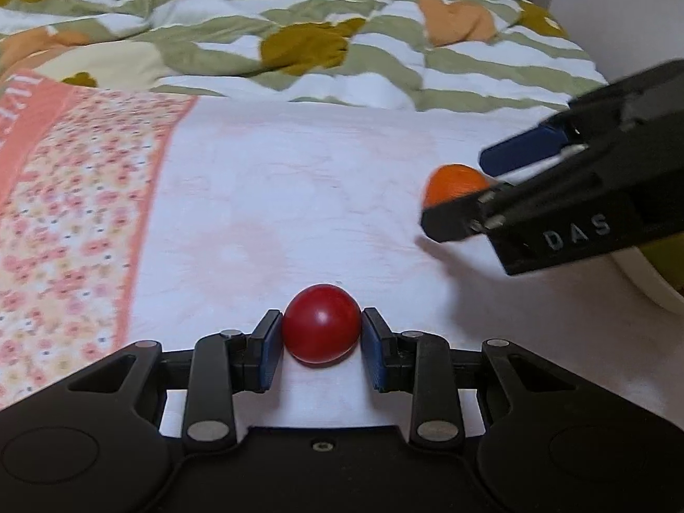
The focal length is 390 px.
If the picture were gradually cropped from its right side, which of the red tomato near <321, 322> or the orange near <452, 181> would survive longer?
the red tomato
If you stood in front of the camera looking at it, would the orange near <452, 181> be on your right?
no
